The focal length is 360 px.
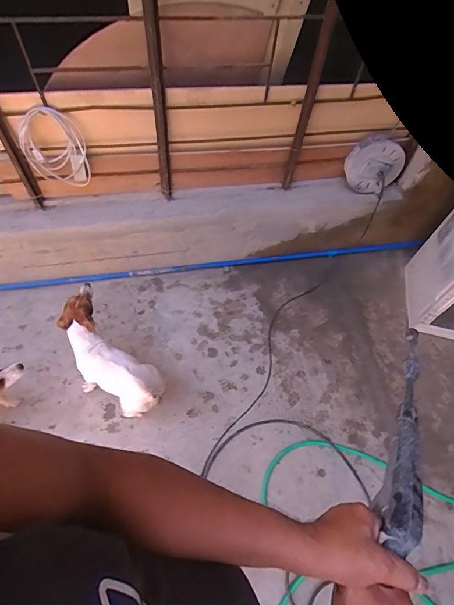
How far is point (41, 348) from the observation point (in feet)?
5.193

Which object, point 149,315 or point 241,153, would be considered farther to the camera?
point 149,315

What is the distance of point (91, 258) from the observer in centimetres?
162.3

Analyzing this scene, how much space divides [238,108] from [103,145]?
1.631 ft

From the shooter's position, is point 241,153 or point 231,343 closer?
point 241,153

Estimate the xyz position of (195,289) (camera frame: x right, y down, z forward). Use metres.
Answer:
(-0.154, -0.065, 1.785)

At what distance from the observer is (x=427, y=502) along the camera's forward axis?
52.66 inches

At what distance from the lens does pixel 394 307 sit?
1.774m

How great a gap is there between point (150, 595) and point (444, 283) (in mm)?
1557

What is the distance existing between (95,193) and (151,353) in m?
0.710

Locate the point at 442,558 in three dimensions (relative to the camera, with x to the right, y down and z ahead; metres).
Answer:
(0.756, 0.899, 1.270)

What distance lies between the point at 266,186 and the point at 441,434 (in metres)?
1.281

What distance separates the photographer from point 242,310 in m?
1.733

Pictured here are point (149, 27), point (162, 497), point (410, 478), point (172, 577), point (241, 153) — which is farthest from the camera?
point (241, 153)

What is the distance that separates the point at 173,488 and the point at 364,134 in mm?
1463

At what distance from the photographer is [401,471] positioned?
46.4 cm

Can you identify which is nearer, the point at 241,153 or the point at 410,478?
the point at 410,478

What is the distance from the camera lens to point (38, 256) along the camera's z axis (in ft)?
5.114

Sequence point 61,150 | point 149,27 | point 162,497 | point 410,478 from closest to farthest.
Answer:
point 162,497, point 410,478, point 149,27, point 61,150

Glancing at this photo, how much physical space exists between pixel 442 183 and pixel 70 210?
5.152 feet

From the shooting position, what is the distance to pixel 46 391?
4.952 feet

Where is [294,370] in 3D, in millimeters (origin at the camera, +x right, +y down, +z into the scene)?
(299, 302, 1595)

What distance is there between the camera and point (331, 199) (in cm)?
160.3
